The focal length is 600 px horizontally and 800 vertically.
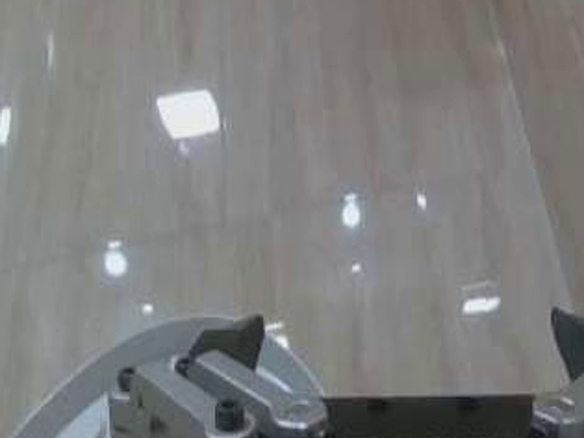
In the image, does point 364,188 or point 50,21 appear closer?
point 364,188

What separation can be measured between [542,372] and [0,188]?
0.826 meters

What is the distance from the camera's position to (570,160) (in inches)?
28.48

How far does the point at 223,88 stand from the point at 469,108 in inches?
15.73

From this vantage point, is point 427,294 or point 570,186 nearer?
point 570,186

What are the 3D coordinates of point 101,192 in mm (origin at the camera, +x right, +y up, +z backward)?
(-282, 32, -962)

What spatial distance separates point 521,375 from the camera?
773mm

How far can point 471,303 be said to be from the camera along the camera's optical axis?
0.820 metres

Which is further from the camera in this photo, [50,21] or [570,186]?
[50,21]

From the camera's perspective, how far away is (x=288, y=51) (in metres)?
0.997

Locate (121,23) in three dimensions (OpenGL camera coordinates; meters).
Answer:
(-0.285, 0.252, -1.062)

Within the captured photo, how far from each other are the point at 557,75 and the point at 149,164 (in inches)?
24.11

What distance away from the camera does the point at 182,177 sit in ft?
3.118

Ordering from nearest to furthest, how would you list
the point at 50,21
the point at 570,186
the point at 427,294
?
the point at 570,186
the point at 427,294
the point at 50,21

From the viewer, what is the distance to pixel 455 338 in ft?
2.648

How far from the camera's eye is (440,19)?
3.198ft

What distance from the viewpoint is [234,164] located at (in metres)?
0.944

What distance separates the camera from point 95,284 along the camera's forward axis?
91.4 cm

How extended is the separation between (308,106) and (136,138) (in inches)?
10.73

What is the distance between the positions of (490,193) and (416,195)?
112mm

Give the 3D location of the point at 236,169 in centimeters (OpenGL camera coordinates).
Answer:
(-7.9, 5.7, -94.0)

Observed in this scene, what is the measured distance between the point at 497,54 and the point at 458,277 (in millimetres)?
303

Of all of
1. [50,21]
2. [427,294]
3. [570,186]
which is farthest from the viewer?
[50,21]
